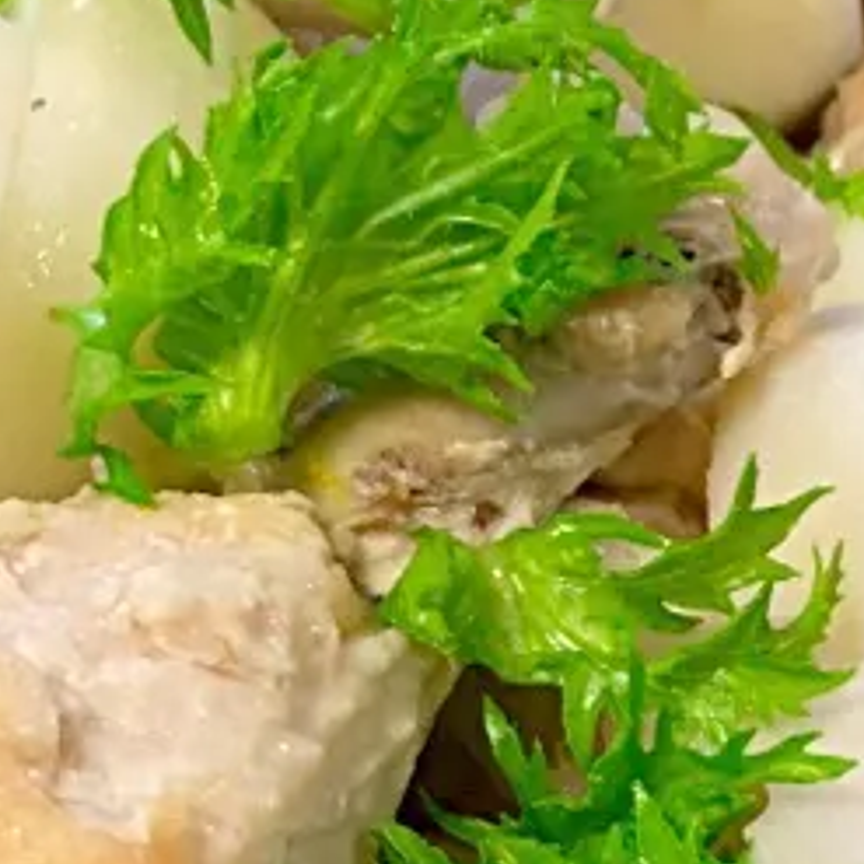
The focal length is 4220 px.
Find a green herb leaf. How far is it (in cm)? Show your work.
Position in the image: (390, 222)
Endpoints: (75, 376), (676, 75)
Apparent size = sqrt((676 - 75)**2 + (376 - 75)**2) = 672 px
Physical size ~ 4.1 cm
Distance from the camera = focal length * physical size / apparent size = 4220 * 4.1 / 672 = 25.7 cm
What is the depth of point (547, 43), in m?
0.26
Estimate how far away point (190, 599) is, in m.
0.25
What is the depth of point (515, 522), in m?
0.26
